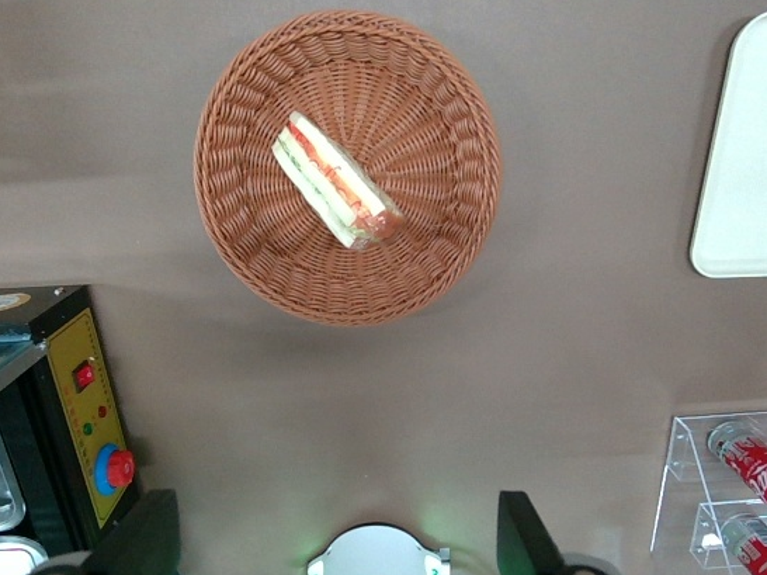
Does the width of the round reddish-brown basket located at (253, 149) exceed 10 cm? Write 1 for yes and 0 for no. 1
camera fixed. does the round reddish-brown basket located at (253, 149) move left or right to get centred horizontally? right
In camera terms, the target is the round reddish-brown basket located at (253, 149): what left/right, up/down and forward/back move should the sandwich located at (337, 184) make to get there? left 9.1 cm, up 5.4 cm, forward 7.1 cm
